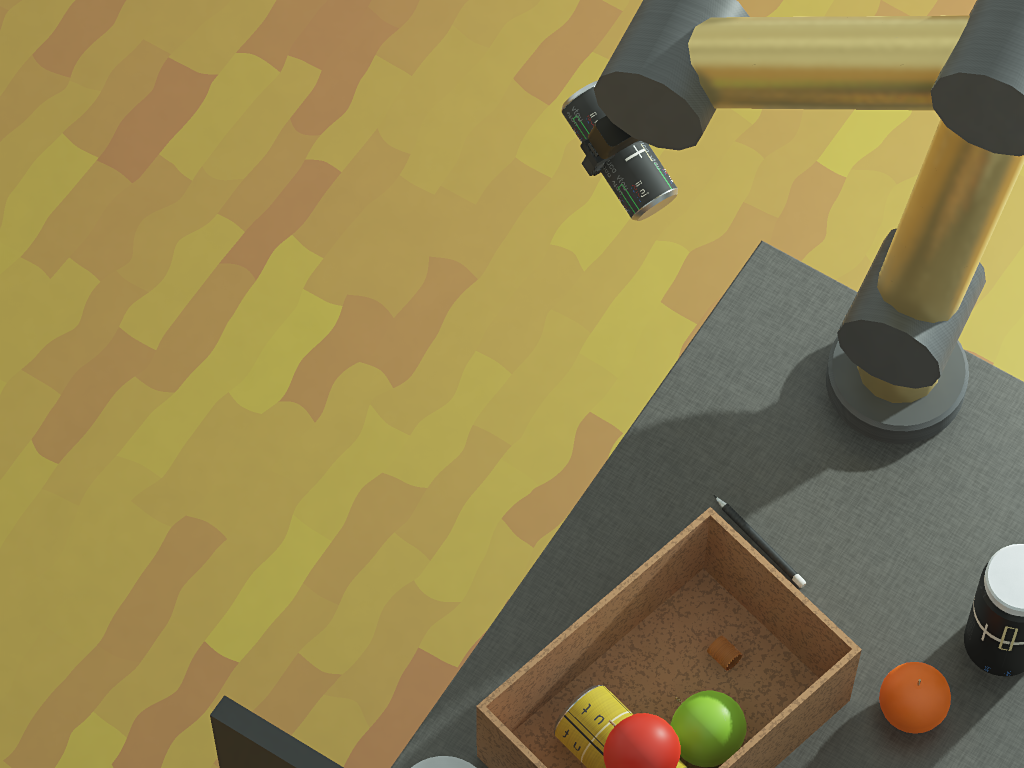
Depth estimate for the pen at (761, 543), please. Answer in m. 3.3
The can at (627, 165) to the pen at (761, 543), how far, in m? 0.4
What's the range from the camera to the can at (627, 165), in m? 3.3
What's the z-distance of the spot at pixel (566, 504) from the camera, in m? 4.2
